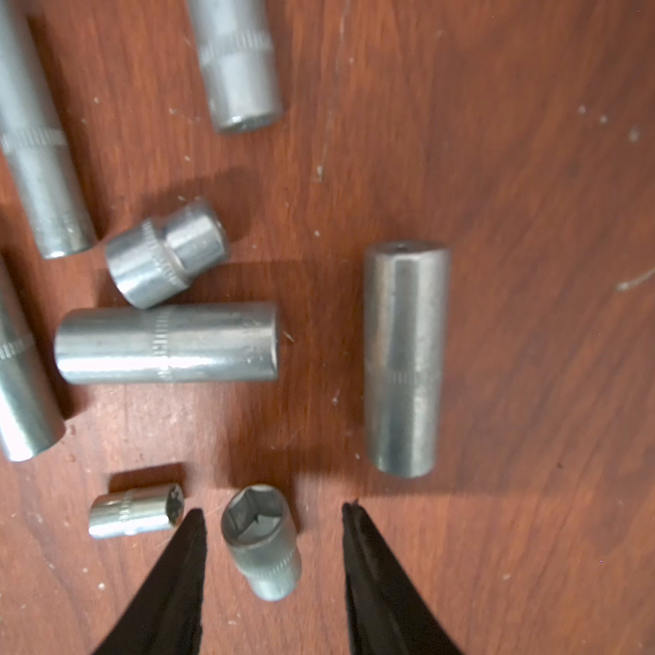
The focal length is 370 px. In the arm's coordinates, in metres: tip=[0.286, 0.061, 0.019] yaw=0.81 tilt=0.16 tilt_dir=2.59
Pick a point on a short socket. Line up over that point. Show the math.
Short socket: at (264, 543)
Where the gripper would land: (284, 532)
Offset right in the image ~ -0.005 m
Offset up in the image ~ 0.004 m
Image right, in the arm's axes = (cos(yaw), sin(yaw)) = (cos(0.81), sin(0.81)) = (0.689, 0.724)
Image up, in the arm's axes = (-sin(yaw), cos(yaw)) = (-0.724, 0.689)
Move = offset right * image right + offset up * image up = -0.005 * (0.689, 0.724) + 0.004 * (-0.724, 0.689) = (-0.006, -0.001) m
Target = tip + move = (0.286, 0.061) + (-0.006, -0.001) = (0.280, 0.060) m
Distance to move = sqrt((-0.006)**2 + (-0.001)**2) = 0.006 m
Lined up already (within 0.02 m)? 0.006 < 0.02, so yes
